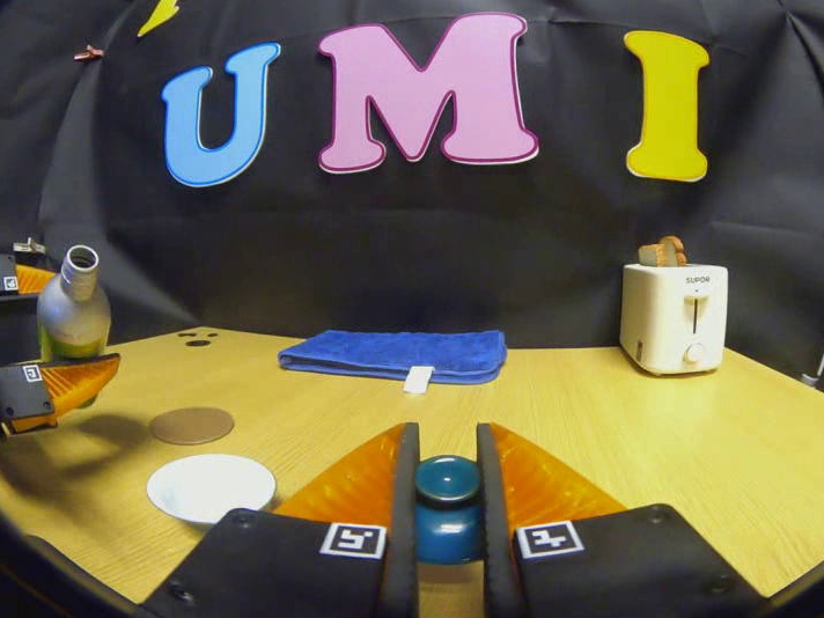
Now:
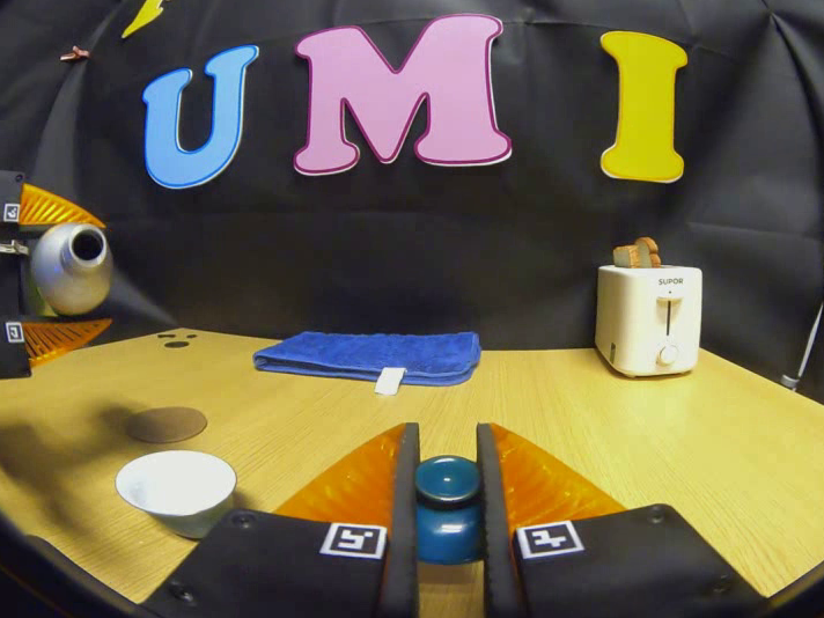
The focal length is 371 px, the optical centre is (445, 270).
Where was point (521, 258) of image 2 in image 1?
[547, 257]
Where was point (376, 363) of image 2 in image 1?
[404, 362]
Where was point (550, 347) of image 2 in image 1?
[575, 346]
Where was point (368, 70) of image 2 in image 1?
[393, 67]
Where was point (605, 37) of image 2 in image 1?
[629, 36]
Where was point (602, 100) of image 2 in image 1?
[627, 98]
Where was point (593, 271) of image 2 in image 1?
[618, 269]
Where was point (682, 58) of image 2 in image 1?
[703, 57]
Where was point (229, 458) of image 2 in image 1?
[262, 460]
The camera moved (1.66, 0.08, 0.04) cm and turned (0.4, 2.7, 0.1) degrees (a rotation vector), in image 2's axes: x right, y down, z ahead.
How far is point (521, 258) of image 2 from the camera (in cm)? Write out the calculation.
In image 1: (547, 257)
Lens distortion: small
Without the rotation = (547, 257) rotated by (-0.4, -2.7, -0.1) degrees = (528, 260)
Disparity in x = 528 − 521 = 7 px, too small to triangulate
Depth ≈ 64.8 cm
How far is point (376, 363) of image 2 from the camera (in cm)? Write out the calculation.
In image 1: (404, 362)
Lens distortion: too large to triangulate
Depth ≈ 54.9 cm
